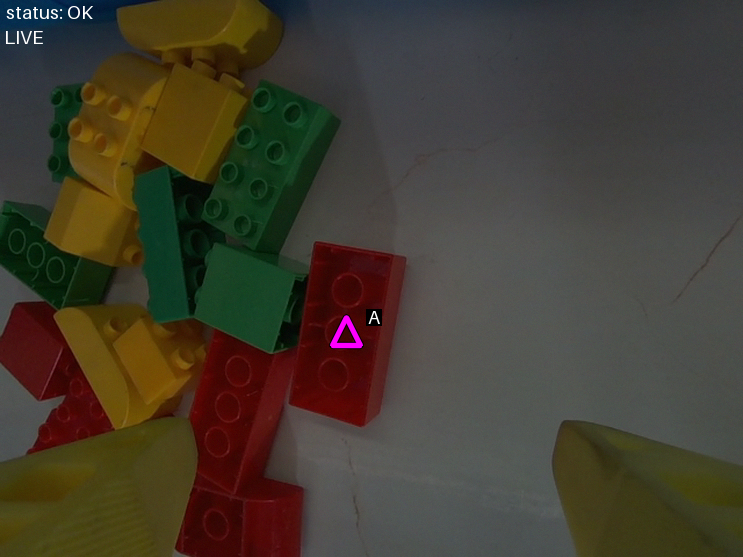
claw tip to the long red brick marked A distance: 3.1 inches
